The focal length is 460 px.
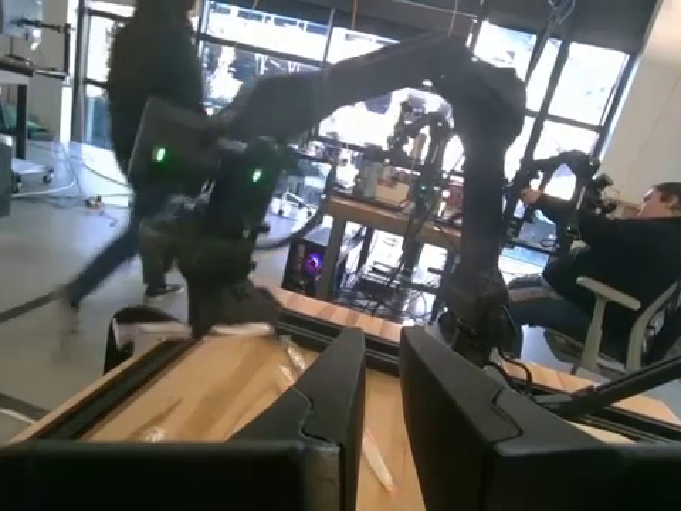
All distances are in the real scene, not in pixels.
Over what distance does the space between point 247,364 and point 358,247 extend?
8.170 feet

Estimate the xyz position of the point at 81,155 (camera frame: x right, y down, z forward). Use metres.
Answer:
(-2.689, -1.039, 4.781)

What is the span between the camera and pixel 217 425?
470 millimetres

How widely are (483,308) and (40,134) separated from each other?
5.015 meters

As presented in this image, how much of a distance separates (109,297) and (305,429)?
9.131ft

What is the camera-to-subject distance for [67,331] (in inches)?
83.41

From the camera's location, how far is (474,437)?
61mm

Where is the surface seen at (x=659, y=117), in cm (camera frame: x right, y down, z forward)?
(268.9, -116.8, 381.5)

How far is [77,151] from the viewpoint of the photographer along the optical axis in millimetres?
4792

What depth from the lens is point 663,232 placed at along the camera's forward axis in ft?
5.096

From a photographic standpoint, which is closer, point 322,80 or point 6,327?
point 322,80

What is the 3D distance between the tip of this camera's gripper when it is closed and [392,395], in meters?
0.520

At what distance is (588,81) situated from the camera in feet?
13.361

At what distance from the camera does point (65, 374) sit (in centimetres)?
183.3

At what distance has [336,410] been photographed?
0.065m

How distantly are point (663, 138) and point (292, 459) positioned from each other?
4787 mm

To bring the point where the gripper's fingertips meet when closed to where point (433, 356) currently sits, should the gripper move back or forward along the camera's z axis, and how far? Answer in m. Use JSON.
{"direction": "back", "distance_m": 0.023}

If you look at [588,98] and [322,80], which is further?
[588,98]

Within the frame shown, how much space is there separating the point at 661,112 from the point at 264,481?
4.797 m

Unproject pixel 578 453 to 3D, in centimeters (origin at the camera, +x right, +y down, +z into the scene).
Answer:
(2.1, 1.7, 4.0)

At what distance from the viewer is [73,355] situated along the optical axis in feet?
6.415

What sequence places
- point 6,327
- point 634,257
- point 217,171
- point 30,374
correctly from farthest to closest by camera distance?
1. point 6,327
2. point 30,374
3. point 634,257
4. point 217,171

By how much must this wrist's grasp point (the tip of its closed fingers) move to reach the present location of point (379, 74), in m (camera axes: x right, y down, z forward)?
(0.027, -0.198, 0.343)

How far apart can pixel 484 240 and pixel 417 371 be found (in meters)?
0.513

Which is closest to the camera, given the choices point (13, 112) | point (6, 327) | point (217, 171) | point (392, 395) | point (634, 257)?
point (217, 171)

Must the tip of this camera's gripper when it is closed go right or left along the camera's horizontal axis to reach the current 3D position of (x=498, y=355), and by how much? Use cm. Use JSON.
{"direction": "right", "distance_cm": 22.3}

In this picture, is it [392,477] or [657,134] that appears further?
[657,134]
